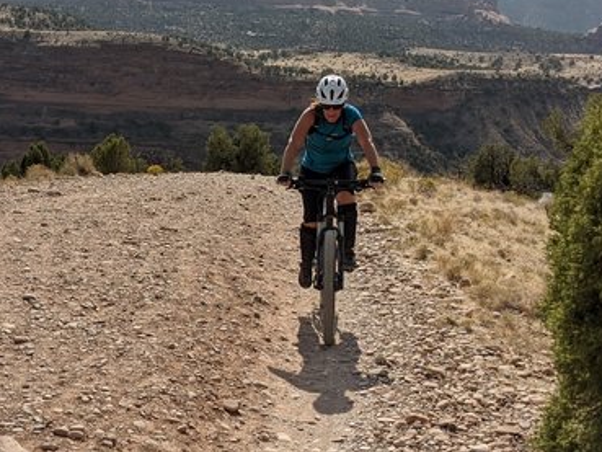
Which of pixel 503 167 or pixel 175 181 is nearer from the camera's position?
pixel 175 181

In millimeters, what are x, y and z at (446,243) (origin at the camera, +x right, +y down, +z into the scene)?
(1856, 231, 11292)

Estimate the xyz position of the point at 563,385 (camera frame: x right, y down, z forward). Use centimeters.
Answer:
(109, 66, 368)

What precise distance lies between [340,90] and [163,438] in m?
3.61

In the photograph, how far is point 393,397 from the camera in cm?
666

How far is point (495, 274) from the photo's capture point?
9.67m

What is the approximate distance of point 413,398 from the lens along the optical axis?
21.6 feet

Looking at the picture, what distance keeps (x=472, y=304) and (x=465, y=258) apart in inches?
58.3

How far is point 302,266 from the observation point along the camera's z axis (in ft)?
27.5

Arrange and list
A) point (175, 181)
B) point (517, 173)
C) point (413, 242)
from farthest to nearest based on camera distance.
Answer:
point (517, 173) → point (175, 181) → point (413, 242)

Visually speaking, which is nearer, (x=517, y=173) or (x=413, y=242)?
(x=413, y=242)

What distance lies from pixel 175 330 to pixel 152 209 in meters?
5.02

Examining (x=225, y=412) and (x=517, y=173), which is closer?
(x=225, y=412)

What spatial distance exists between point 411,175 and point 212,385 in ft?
40.2

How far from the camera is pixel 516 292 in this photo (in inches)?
353

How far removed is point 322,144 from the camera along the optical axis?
317 inches

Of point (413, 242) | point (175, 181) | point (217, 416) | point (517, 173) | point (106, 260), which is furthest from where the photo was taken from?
point (517, 173)

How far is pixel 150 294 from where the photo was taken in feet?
26.8

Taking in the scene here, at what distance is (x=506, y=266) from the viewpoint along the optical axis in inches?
408

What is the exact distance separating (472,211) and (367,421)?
8.81m

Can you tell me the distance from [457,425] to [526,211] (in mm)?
11207

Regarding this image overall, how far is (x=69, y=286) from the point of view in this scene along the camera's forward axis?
26.7 feet

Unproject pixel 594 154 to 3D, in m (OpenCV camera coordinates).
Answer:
(1.12, -0.28, 3.41)
